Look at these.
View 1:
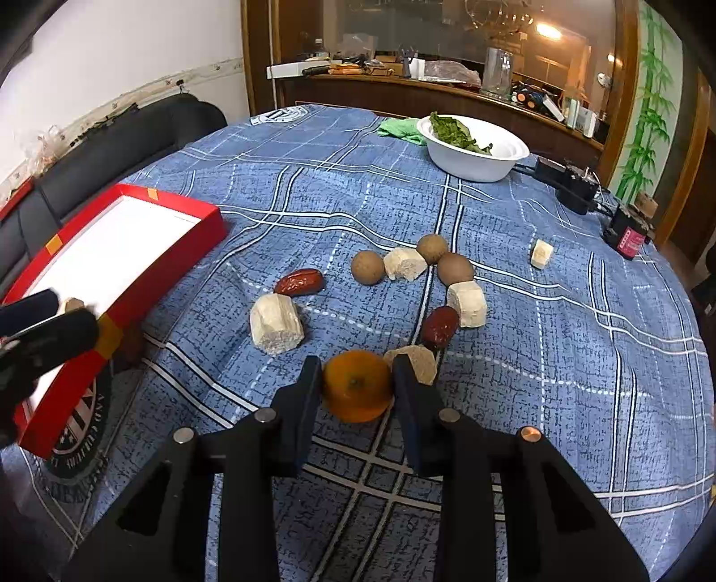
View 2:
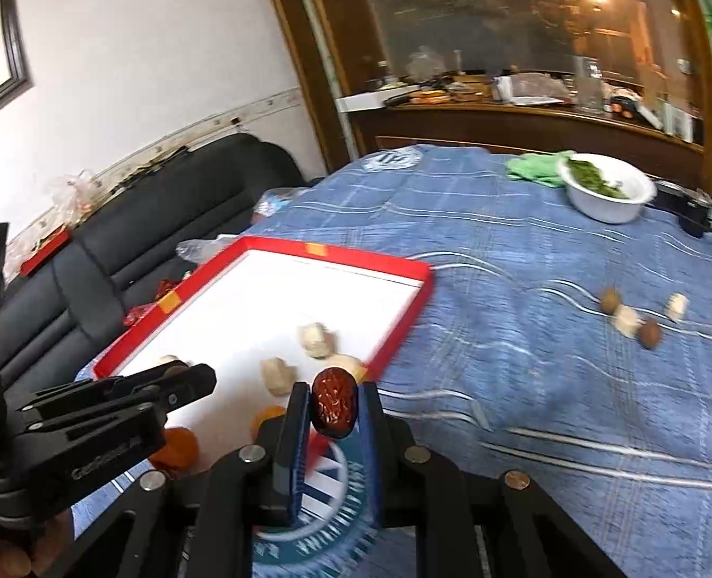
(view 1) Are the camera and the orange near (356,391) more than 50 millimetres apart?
yes
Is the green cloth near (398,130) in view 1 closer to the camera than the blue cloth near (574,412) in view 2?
no
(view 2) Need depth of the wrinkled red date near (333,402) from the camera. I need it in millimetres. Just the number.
109
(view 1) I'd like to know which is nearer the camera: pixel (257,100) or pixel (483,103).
pixel (483,103)
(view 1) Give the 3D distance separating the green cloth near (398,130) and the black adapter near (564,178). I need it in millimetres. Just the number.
257
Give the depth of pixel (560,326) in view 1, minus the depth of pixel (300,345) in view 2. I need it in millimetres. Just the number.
-106
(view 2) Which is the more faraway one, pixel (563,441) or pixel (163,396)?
pixel (563,441)
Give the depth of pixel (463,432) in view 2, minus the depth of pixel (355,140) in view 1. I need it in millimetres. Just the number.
-199
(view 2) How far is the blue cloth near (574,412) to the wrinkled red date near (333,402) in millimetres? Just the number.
149
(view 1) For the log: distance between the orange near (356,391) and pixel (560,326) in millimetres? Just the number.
146
